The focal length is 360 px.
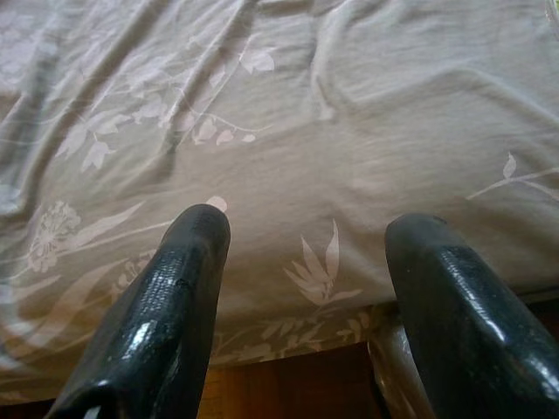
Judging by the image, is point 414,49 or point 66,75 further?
point 66,75

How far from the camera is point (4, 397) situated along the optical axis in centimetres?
41.4

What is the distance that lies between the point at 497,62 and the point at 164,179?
294 mm

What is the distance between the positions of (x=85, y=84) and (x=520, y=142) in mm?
401

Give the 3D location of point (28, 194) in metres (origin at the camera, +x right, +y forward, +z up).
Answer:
(-0.231, 0.319, 0.014)

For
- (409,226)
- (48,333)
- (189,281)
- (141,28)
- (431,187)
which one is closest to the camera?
(189,281)

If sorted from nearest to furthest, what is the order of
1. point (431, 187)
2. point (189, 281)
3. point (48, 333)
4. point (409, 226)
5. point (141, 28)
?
1. point (189, 281)
2. point (409, 226)
3. point (431, 187)
4. point (48, 333)
5. point (141, 28)

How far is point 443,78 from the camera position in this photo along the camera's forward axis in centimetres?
28.6

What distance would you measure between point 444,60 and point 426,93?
3.8 cm

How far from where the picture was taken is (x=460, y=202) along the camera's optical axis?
25.2cm

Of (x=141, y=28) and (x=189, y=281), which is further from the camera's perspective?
(x=141, y=28)

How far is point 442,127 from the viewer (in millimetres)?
270

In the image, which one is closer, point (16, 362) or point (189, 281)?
point (189, 281)

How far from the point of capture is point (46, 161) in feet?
1.081

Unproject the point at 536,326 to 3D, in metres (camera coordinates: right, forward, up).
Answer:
(0.042, 0.057, -0.019)

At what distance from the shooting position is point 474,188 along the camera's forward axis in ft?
0.826

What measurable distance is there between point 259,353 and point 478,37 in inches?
14.11

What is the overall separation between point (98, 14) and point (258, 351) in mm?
418

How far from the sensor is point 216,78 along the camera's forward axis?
0.334 meters

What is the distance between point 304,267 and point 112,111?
0.793ft

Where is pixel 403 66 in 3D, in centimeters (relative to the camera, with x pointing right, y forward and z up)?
(10.6, 29.8, 12.3)

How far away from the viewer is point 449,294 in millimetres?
66

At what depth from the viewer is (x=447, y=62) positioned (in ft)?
0.956
